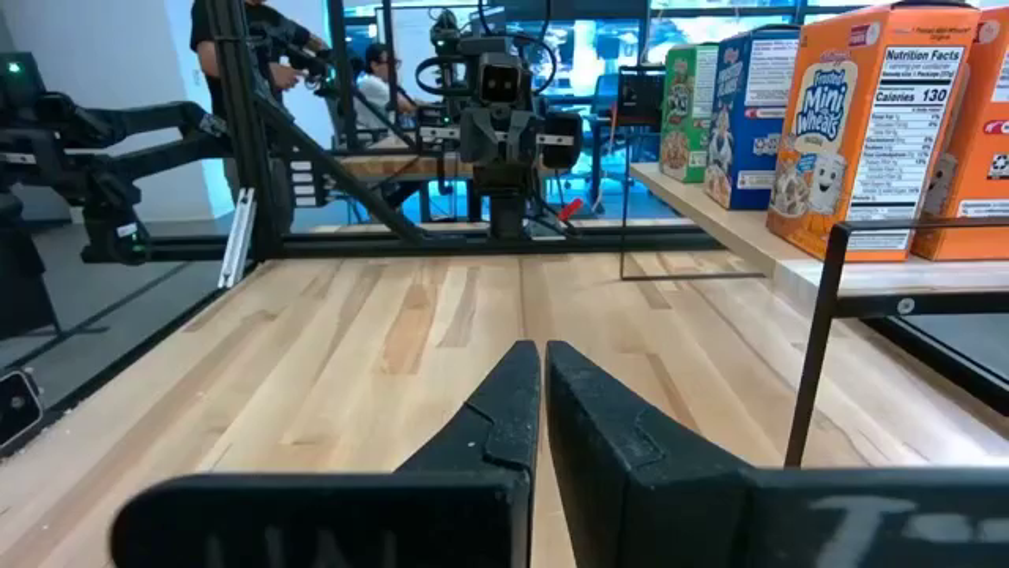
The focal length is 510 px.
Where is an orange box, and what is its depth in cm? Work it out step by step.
Position in the image: (877, 78)
Opposite edges: (787, 111), (938, 140)
Apparent size = √((938 - 787)² + (140 - 111)²) = 154 px
True size ≈ 7.7 cm
Depth = focal length × true size / apparent size = 510 × 7.7 / 154 = 25.5 cm
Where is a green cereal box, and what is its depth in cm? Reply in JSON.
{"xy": [691, 60], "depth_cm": 45.7}
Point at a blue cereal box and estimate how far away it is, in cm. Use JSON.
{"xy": [754, 52], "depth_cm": 34.0}
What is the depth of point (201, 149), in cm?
77.1
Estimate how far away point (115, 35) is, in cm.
325.5
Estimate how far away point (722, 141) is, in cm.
39.1
